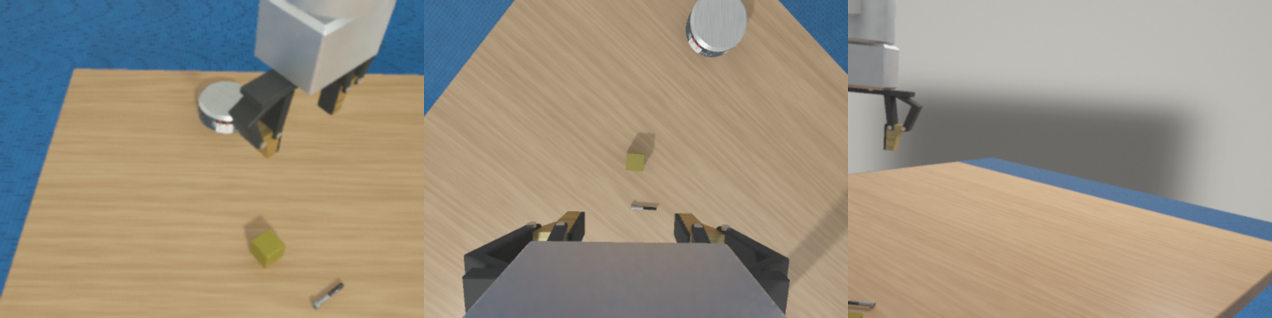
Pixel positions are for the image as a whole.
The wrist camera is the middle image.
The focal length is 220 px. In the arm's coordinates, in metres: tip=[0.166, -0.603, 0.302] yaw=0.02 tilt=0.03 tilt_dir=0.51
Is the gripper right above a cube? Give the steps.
Cube: pixel (635, 161)
Going straight down, the gripper lands at: (627, 169)
Offset right in the image ≈ 0.012 m
Offset up in the image ≈ 0.013 m
Image right, in the arm's axes = (cos(yaw), sin(yaw)) = (cos(0.02), sin(0.02)) = (1.000, 0.020)
Image up, in the arm's axes = (-sin(yaw), cos(yaw)) = (-0.020, 1.000)
Move = offset right × image right + offset up × image up = 0.012 × (1.000, 0.020) + 0.013 × (-0.020, 1.000) = (0.012, 0.013) m
Target = tip + move = (0.166, -0.603) + (0.012, 0.013) = (0.178, -0.590) m
Distance to move = √(0.012² + 0.013²) = 0.018 m
Lined up (within 0.02 m)? 0.018 < 0.02, so yes
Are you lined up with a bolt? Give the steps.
Bolt: pixel (643, 208)
Going straight down, the gripper lands at: (627, 169)
Offset right in the image ≈ 0.028 m
Offset up in the image ≈ -0.071 m
Image right, in the arm's axes = (cos(yaw), sin(yaw)) = (cos(0.02), sin(0.02)) = (1.000, 0.020)
Image up, in the arm's axes = (-sin(yaw), cos(yaw)) = (-0.020, 1.000)
Move = offset right × image right + offset up × image up = 0.028 × (1.000, 0.020) + (-0.071) × (-0.020, 1.000) = (0.029, -0.070) m
Target = tip + move = (0.166, -0.603) + (0.029, -0.070) = (0.195, -0.673) m
Distance to move = √(0.029² + (-0.070)²) = 0.076 m
Lined up (within 0.02 m)? 0.076 ≥ 0.02, so no
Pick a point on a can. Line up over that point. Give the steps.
Can: pixel (715, 26)
Going straight down, the gripper lands at: (627, 169)
Offset right in the image ≈ 0.123 m
Offset up in the image ≈ 0.213 m
Image right, in the arm's axes = (cos(yaw), sin(yaw)) = (cos(0.02), sin(0.02)) = (1.000, 0.020)
Image up, in the arm's axes = (-sin(yaw), cos(yaw)) = (-0.020, 1.000)
Move = offset right × image right + offset up × image up = 0.123 × (1.000, 0.020) + 0.213 × (-0.020, 1.000) = (0.119, 0.215) m
Target = tip + move = (0.166, -0.603) + (0.119, 0.215) = (0.285, -0.388) m
Distance to move = √(0.119² + 0.215²) = 0.246 m
Lined up already (within 0.02 m)? 0.246 ≥ 0.02, so no
